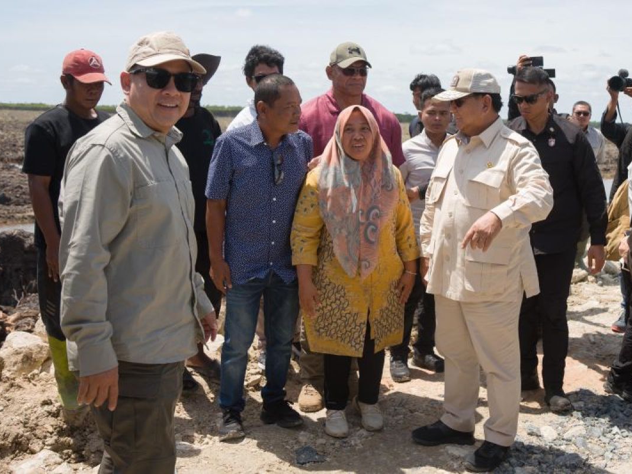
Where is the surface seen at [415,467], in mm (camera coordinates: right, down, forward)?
(562, 1301, 4011)

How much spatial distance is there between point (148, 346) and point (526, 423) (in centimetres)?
293

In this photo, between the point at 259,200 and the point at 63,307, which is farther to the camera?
the point at 259,200

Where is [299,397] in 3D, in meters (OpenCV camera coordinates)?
(-0.12, 1.11, 4.90)

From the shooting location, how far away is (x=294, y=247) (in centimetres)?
420

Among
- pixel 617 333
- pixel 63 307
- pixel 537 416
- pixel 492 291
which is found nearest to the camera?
pixel 63 307

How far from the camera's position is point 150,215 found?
264 cm

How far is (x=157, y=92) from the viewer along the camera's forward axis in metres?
2.74

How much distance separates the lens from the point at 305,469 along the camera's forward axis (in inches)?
157

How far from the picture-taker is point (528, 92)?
15.4 ft

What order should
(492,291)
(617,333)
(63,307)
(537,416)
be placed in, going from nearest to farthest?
(63,307) < (492,291) < (537,416) < (617,333)

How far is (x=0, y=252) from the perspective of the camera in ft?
27.3

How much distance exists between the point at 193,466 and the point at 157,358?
5.07 ft

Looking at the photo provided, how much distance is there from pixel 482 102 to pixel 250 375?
2.59 meters

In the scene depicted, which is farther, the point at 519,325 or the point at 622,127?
the point at 622,127

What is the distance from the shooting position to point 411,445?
4297 millimetres

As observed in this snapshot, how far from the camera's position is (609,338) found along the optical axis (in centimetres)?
648

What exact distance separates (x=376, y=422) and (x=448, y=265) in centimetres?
115

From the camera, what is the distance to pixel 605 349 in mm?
6185

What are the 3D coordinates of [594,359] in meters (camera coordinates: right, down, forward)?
(2.33, 1.03, 5.96)

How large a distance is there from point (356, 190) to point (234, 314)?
3.42 ft

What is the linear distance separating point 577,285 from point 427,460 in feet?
17.0

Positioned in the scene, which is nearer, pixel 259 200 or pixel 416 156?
pixel 259 200
